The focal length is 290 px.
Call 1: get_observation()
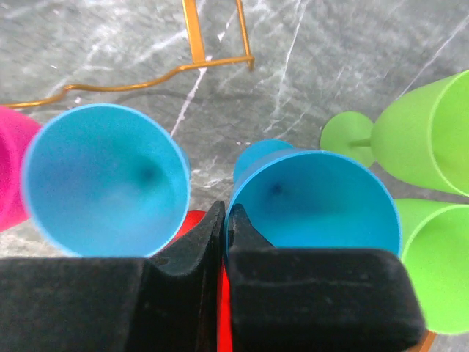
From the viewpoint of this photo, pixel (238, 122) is 319 millimeters away.
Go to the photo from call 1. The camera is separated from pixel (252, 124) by 322 millimeters.
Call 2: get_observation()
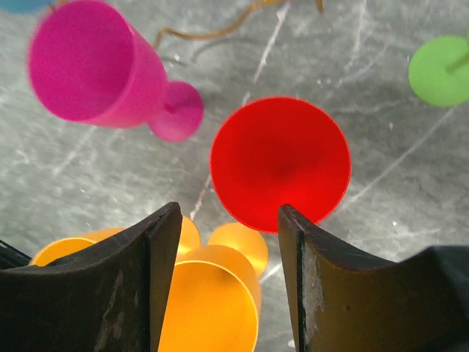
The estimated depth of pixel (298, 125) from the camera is 193 millimeters.
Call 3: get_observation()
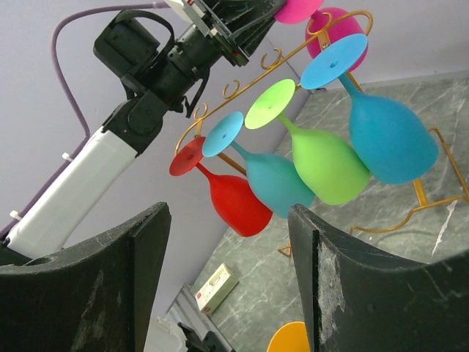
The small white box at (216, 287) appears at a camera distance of 679 millimeters.
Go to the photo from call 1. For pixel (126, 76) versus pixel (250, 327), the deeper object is pixel (126, 76).
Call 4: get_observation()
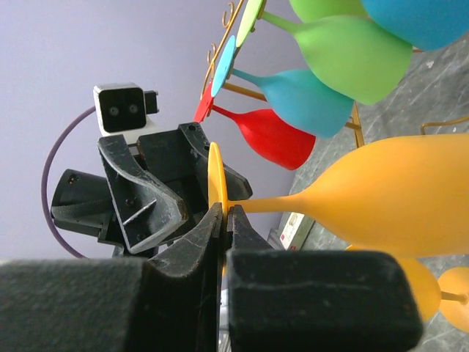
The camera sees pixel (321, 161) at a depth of 700 millimeters.
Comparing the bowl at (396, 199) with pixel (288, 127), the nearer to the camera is the bowl at (396, 199).
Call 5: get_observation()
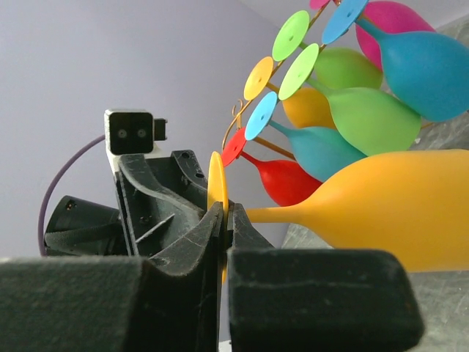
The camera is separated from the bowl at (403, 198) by 148 millimeters.
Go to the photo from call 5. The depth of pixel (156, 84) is 722 millimeters.
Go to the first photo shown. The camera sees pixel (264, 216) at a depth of 193 millimeters.
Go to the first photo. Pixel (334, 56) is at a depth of 330 millimeters.
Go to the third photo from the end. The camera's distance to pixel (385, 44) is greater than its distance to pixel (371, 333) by 582 millimeters.
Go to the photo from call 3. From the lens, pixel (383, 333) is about 58 millimeters away.
